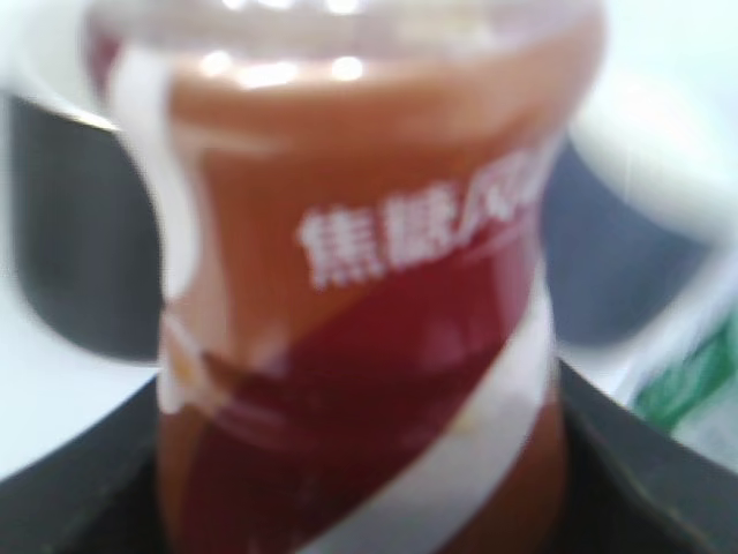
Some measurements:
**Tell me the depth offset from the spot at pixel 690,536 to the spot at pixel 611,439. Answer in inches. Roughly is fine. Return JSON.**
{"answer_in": 1}

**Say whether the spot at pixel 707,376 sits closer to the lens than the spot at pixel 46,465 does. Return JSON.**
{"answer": false}

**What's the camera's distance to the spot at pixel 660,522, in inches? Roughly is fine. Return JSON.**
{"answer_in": 2}

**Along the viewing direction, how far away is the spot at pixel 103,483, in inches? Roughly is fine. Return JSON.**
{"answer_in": 3}

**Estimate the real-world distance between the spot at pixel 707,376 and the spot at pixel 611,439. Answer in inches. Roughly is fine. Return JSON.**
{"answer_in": 4}

